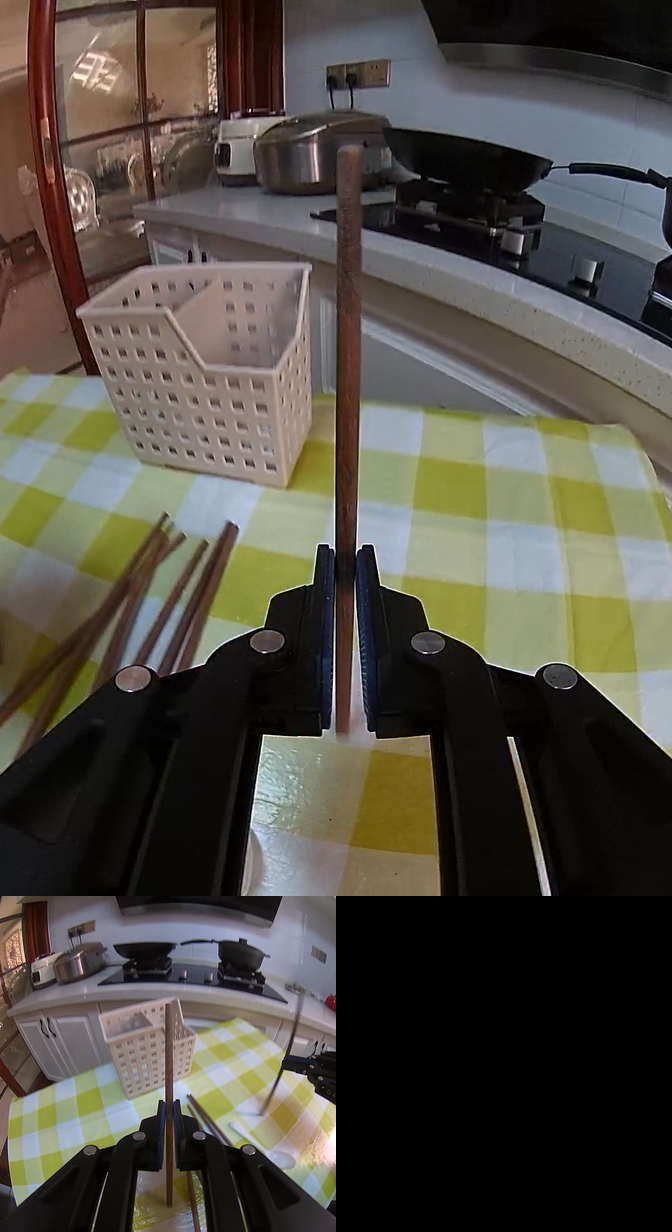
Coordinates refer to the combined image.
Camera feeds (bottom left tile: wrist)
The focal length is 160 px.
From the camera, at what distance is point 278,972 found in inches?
30.87

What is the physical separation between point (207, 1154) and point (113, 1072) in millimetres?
317

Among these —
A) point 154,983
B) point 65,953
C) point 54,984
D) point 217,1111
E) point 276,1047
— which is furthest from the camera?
point 54,984

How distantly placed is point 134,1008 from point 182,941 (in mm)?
863

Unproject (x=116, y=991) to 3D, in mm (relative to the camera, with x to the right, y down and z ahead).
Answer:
(-178, -254, 494)

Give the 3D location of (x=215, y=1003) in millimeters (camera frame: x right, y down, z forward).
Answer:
(155, -198, 482)

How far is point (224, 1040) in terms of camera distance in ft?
1.413

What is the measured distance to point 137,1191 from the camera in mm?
177

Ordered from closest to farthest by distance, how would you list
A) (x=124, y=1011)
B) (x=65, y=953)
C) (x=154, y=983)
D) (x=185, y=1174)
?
(x=185, y=1174) < (x=124, y=1011) < (x=154, y=983) < (x=65, y=953)

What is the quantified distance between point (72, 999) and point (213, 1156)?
0.691m

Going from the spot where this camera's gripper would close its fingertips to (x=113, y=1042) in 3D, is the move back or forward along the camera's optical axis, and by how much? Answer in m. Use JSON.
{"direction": "forward", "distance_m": 0.065}

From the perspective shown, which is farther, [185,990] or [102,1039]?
[102,1039]

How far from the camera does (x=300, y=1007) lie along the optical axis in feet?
1.478

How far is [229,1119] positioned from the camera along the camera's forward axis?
265 mm

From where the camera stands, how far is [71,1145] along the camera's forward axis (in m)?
0.221

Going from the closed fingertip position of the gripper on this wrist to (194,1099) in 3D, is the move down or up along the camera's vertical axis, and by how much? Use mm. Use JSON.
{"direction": "down", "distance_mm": 30}

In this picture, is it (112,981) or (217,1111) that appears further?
(112,981)

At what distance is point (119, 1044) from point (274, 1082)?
35.1cm

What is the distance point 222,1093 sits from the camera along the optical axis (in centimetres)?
30.6

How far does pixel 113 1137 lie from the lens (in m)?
0.240

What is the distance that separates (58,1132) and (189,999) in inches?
20.10

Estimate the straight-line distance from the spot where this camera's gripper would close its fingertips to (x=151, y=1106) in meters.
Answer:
0.167

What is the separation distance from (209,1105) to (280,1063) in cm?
26.4

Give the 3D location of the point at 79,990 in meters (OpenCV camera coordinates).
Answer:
(-0.377, -0.314, 0.551)

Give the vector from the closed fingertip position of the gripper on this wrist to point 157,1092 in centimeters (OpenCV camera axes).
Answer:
(-2.1, 1.9, 18.1)

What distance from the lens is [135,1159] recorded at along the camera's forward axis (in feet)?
0.214

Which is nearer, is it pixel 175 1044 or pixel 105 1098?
pixel 175 1044
